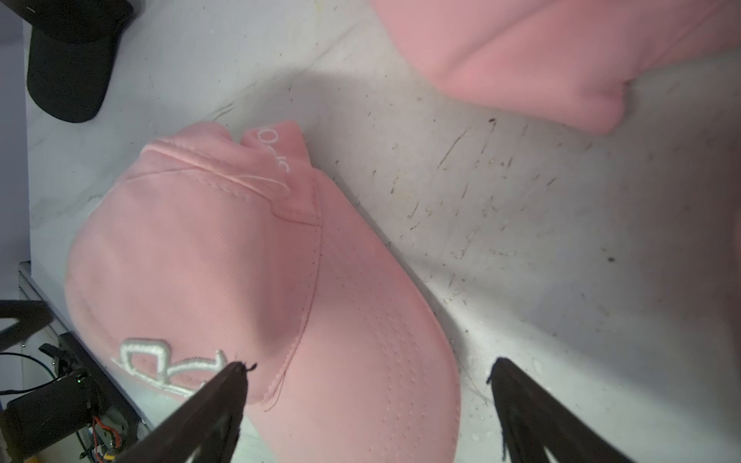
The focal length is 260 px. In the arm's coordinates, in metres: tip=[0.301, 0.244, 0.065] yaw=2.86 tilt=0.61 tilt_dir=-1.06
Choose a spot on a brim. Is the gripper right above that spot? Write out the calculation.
Brim: pixel (68, 78)
Going straight down, the gripper lands at: (406, 326)
Error right in the image ≈ -0.370 m
Error up in the image ≈ 0.189 m
Image right, in the arm's axes = (cos(yaw), sin(yaw)) = (cos(2.86), sin(2.86)) = (-0.961, 0.278)
Image up, in the arm's axes = (-sin(yaw), cos(yaw)) = (-0.278, -0.961)
Move = error right × image right + error up × image up = -0.370 × (-0.961, 0.278) + 0.189 × (-0.278, -0.961) = (0.303, -0.284) m
Goal = tip + move = (0.301, 0.244) + (0.303, -0.284) = (0.604, -0.040) m
Distance to move = √(0.303² + (-0.284)²) = 0.415 m
Lined up (within 0.02 m)? 0.415 ≥ 0.02, so no
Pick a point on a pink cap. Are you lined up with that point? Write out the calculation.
Pink cap: pixel (541, 58)
Going straight down, the gripper lands at: (406, 326)
Error right in the image ≈ 0.055 m
Error up in the image ≈ 0.112 m
Image right, in the arm's axes = (cos(yaw), sin(yaw)) = (cos(2.86), sin(2.86)) = (-0.961, 0.278)
Image up, in the arm's axes = (-sin(yaw), cos(yaw)) = (-0.278, -0.961)
Move = error right × image right + error up × image up = 0.055 × (-0.961, 0.278) + 0.112 × (-0.278, -0.961) = (-0.084, -0.092) m
Goal = tip + move = (0.301, 0.244) + (-0.084, -0.092) = (0.217, 0.152) m
Distance to move = √((-0.084)² + (-0.092)²) = 0.125 m
Lined up (within 0.02 m)? 0.125 ≥ 0.02, so no
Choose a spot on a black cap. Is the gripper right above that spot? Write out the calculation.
Black cap: pixel (75, 32)
Going straight down, the gripper lands at: (406, 326)
Error right in the image ≈ -0.303 m
Error up in the image ≈ 0.207 m
Image right, in the arm's axes = (cos(yaw), sin(yaw)) = (cos(2.86), sin(2.86)) = (-0.961, 0.278)
Image up, in the arm's axes = (-sin(yaw), cos(yaw)) = (-0.278, -0.961)
Move = error right × image right + error up × image up = -0.303 × (-0.961, 0.278) + 0.207 × (-0.278, -0.961) = (0.234, -0.283) m
Goal = tip + move = (0.301, 0.244) + (0.234, -0.283) = (0.535, -0.039) m
Distance to move = √(0.234² + (-0.283)²) = 0.367 m
Lined up (within 0.02 m)? 0.367 ≥ 0.02, so no
